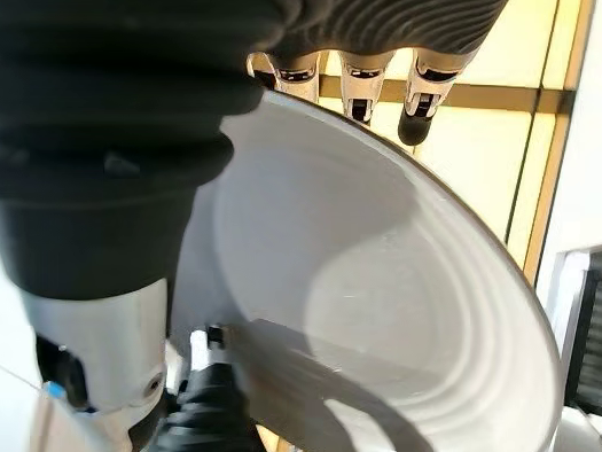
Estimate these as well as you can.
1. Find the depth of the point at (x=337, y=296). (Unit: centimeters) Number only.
18.3
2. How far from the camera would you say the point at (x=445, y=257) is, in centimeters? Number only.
13.7
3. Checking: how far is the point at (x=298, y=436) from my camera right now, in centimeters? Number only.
21.6
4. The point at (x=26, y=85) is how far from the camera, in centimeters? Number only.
4.5
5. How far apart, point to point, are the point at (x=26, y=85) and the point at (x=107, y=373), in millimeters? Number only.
52
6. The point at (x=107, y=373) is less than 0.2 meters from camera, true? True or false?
True.
